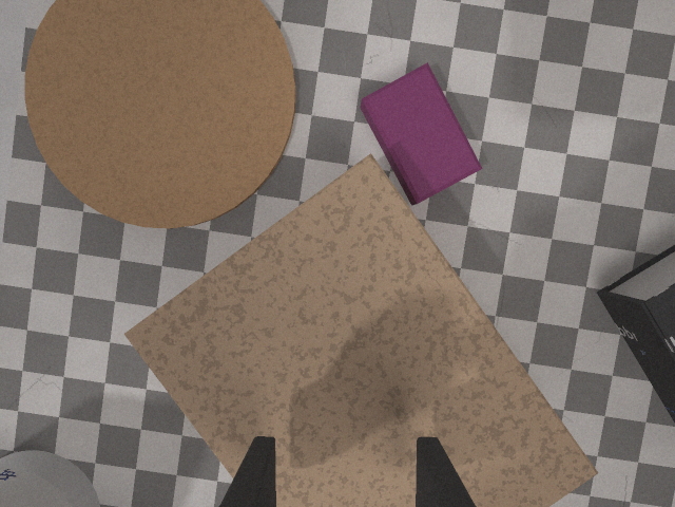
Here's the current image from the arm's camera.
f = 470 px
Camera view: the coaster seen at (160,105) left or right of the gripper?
left
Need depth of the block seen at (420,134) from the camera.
167 mm
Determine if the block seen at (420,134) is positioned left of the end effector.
no
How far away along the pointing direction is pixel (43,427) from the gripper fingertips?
63 mm
